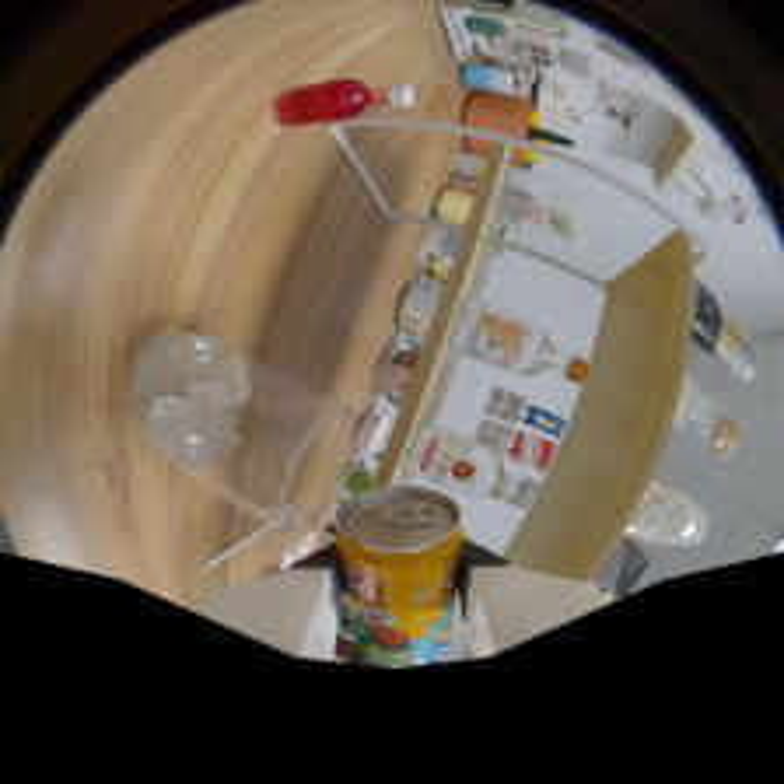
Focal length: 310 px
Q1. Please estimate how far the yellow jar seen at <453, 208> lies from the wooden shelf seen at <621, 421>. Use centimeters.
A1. about 53.3 centimetres

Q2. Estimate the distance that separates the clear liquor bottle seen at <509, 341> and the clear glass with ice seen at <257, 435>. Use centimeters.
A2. about 15.0 centimetres

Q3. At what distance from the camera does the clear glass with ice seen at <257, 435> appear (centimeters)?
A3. about 10.5 centimetres

